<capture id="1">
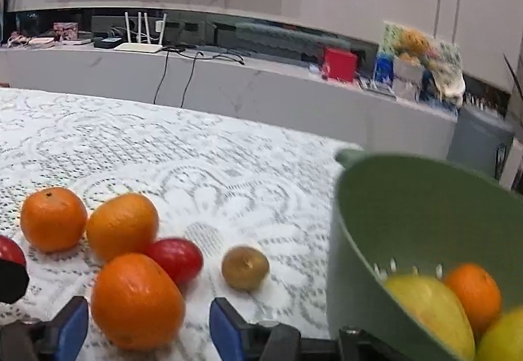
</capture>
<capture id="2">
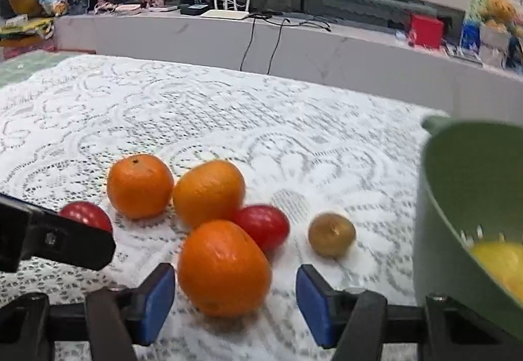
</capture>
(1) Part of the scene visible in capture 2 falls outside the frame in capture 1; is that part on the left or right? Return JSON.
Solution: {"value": "left"}
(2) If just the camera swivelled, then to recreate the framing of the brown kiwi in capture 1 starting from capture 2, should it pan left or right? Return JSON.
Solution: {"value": "right"}
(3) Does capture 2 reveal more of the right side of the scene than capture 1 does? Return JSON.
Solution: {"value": "no"}
